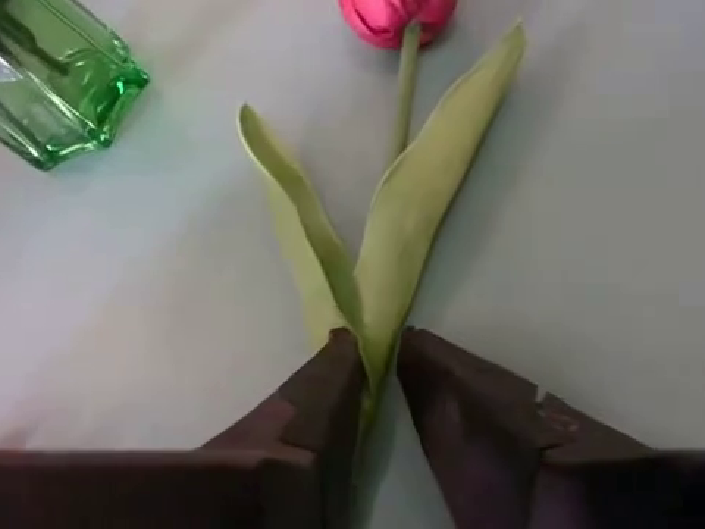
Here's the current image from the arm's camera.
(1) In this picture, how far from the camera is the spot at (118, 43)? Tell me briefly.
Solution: About 190 mm.
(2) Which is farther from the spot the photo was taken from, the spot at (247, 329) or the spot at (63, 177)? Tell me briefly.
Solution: Probably the spot at (63, 177).
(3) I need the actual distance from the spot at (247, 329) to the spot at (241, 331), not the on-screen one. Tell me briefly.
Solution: Looks like 2 mm.
